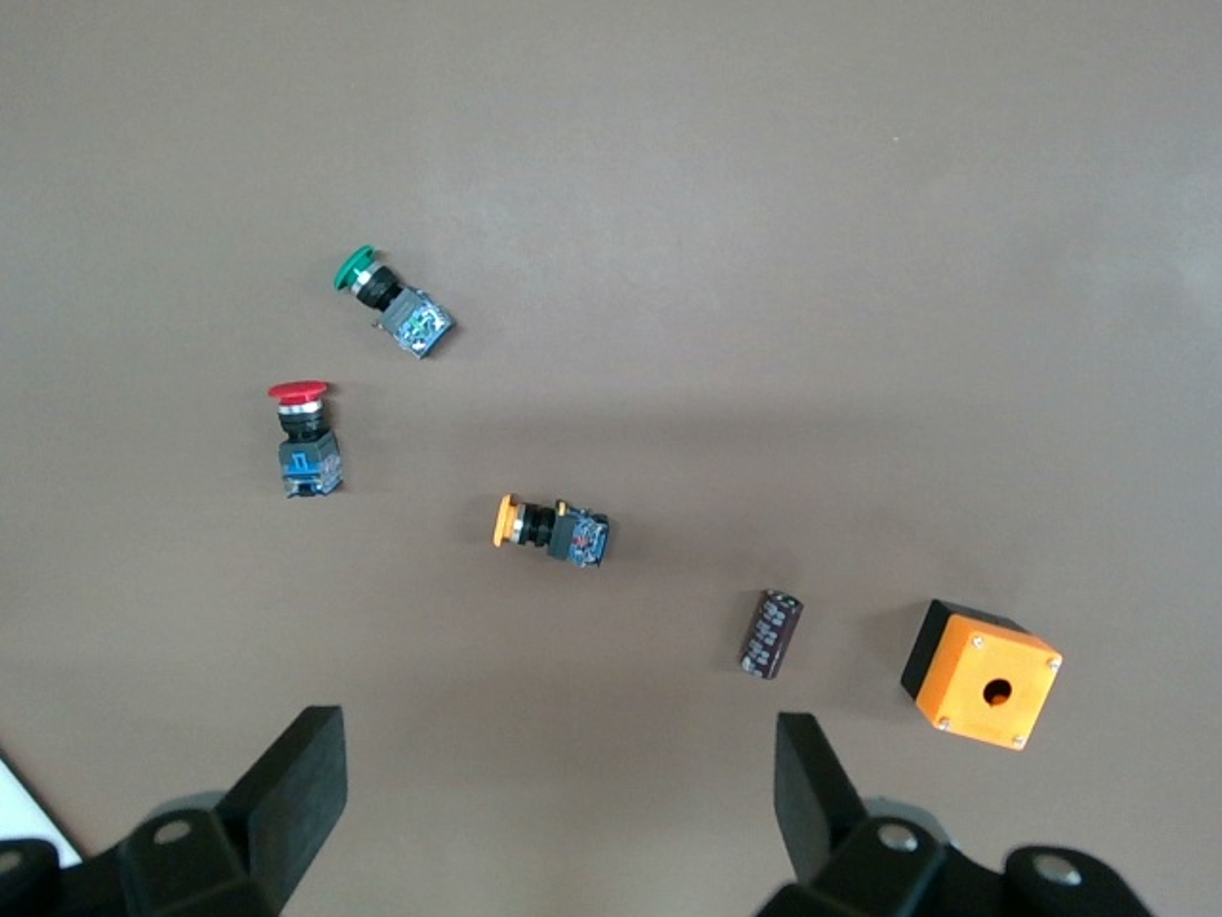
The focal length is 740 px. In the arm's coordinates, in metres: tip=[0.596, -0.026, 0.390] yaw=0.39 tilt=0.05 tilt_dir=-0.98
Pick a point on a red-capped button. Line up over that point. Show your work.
Red-capped button: at (291, 392)
Going straight down, the gripper lands at: (590, 457)
Error right in the image ≈ -0.204 m
Error up in the image ≈ 0.054 m
Image right, in the arm's axes = (cos(yaw), sin(yaw)) = (cos(0.39), sin(0.39)) = (0.925, 0.380)
Image up, in the arm's axes = (-sin(yaw), cos(yaw)) = (-0.380, 0.925)
Move = error right × image right + error up × image up = -0.204 × (0.925, 0.380) + 0.054 × (-0.380, 0.925) = (-0.209, -0.028) m
Goal = tip + move = (0.596, -0.026) + (-0.209, -0.028) = (0.387, -0.054) m
Distance to move = √((-0.209)² + (-0.028)²) = 0.211 m
Lined up already (within 0.02 m)? 0.211 ≥ 0.02, so no
